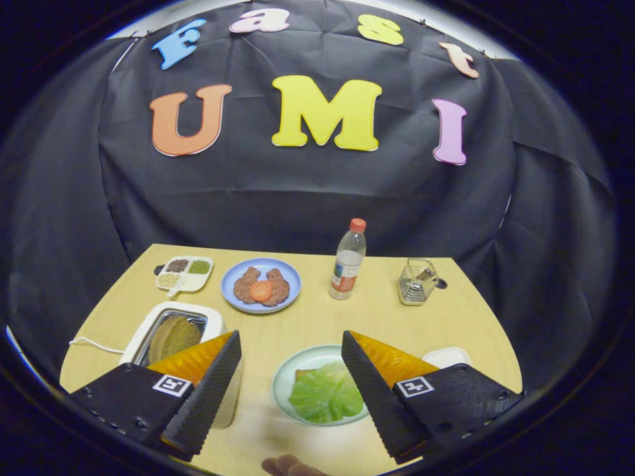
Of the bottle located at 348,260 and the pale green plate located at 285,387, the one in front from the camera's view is the pale green plate.
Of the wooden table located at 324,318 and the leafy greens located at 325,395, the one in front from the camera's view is the leafy greens.
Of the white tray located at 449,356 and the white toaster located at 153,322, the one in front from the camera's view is the white toaster.
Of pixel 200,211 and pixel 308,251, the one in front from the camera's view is pixel 200,211.
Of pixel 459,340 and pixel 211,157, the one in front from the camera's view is pixel 459,340.
